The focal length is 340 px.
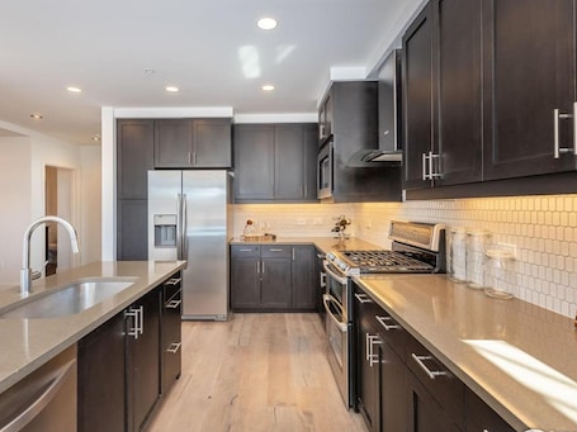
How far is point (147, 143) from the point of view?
4.38 m

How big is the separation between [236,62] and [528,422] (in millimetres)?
3122

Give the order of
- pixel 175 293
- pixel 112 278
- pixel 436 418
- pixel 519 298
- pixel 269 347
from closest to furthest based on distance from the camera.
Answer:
pixel 436 418 < pixel 519 298 < pixel 112 278 < pixel 175 293 < pixel 269 347

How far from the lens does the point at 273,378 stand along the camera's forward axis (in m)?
2.72

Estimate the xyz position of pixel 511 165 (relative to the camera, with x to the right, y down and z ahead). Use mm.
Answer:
(716, -163, 1175)

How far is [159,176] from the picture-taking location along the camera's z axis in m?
4.17

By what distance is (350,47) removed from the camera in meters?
2.92

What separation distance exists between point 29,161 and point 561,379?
6.98 metres

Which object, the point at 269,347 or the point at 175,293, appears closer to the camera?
the point at 175,293

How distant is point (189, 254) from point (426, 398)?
11.2 feet

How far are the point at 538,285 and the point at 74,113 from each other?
5.29m

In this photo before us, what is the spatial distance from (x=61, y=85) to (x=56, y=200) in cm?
448

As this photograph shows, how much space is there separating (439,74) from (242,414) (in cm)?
226

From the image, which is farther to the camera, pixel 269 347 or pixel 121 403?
pixel 269 347

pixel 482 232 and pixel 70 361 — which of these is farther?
pixel 482 232

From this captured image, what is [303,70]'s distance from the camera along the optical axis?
333 centimetres

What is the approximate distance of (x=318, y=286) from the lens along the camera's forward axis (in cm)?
440

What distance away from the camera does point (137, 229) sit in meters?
4.33

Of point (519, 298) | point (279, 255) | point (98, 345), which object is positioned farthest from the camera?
point (279, 255)

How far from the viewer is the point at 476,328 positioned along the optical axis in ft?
4.03

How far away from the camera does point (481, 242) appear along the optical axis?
1.84m

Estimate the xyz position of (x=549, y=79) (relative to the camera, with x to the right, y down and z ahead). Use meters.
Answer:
(0.71, -0.38, 1.01)

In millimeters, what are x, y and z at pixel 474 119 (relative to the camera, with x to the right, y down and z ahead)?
(704, -367, 1380)
